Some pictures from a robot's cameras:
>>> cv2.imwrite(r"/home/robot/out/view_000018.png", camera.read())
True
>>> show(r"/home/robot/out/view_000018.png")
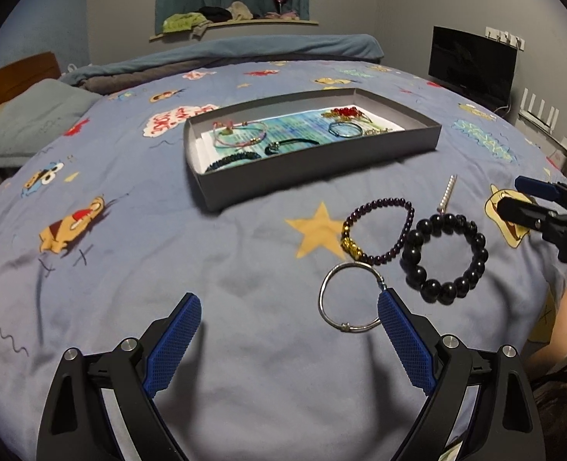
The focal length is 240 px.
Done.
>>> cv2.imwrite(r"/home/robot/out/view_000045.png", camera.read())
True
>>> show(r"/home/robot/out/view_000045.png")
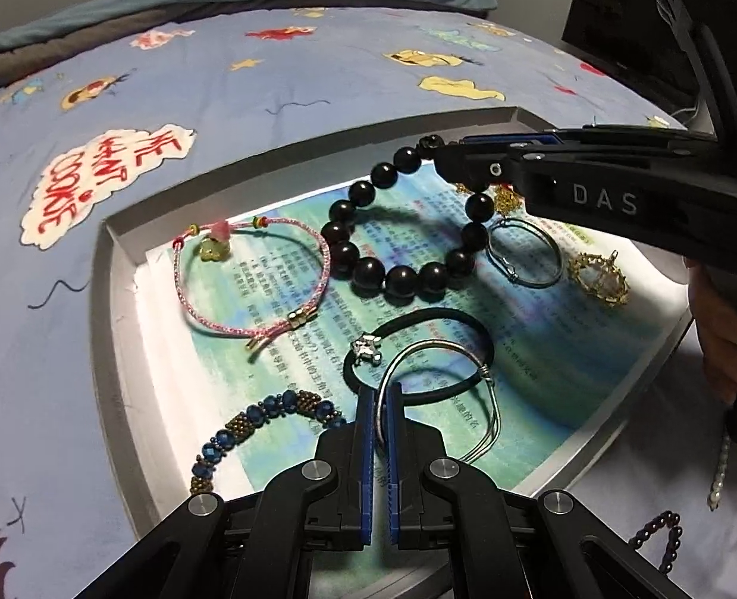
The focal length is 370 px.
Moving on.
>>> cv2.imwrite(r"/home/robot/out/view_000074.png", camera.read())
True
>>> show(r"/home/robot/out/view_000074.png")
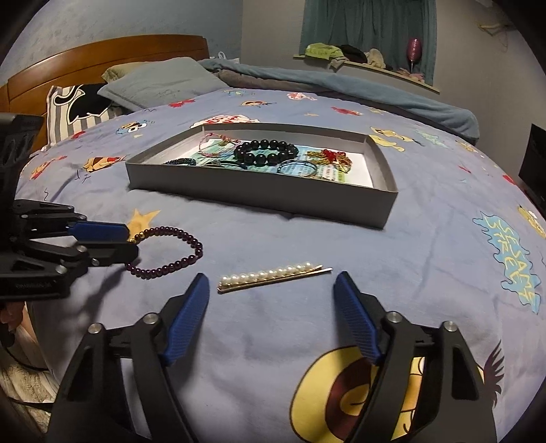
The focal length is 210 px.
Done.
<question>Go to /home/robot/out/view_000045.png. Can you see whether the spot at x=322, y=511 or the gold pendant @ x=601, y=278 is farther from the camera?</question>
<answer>gold pendant @ x=601, y=278</answer>
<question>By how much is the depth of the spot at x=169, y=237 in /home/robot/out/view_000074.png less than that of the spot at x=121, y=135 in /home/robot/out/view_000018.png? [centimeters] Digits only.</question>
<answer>19.0</answer>
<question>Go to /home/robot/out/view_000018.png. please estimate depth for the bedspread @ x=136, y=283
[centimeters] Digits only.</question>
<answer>13.4</answer>
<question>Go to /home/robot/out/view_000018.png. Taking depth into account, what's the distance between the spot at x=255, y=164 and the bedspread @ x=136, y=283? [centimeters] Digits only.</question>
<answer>12.2</answer>
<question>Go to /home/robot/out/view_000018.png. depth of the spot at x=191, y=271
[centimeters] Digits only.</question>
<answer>14.5</answer>
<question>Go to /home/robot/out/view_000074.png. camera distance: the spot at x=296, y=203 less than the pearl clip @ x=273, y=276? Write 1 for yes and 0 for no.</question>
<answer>0</answer>
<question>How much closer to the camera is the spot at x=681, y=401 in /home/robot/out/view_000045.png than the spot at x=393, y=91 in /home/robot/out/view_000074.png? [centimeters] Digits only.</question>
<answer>71.3</answer>
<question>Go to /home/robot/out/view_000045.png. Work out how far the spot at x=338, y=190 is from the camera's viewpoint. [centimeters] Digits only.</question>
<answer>20.7</answer>
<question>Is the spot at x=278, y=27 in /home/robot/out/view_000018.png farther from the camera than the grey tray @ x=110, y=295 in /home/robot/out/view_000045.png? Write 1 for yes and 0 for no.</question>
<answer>1</answer>
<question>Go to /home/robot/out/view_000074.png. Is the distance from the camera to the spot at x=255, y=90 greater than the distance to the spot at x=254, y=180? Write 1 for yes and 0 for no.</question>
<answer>1</answer>
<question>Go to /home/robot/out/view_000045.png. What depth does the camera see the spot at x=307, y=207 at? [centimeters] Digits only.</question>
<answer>19.6</answer>
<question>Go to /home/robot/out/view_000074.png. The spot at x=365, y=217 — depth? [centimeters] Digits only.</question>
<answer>15.9</answer>
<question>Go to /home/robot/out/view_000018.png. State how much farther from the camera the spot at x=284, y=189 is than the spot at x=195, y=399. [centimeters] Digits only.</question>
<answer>10.0</answer>
